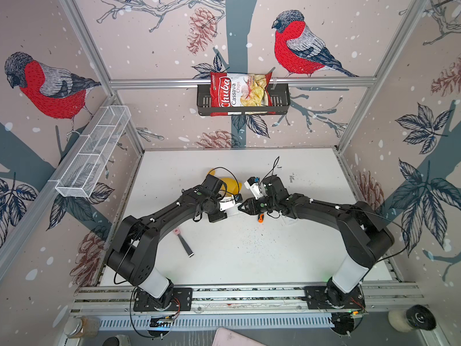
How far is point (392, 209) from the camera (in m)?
0.879
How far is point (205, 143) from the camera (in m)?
1.256
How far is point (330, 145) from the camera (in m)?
1.284
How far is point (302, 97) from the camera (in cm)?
103.9
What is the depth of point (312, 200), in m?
0.622
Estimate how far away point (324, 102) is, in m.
1.061
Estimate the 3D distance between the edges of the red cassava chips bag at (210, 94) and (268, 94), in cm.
24.8
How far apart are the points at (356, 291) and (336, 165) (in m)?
0.633
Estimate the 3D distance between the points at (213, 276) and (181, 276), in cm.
12.4
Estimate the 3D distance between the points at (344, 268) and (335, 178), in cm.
60.3
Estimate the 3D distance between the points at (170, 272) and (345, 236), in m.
0.641
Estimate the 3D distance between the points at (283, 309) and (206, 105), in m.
0.854
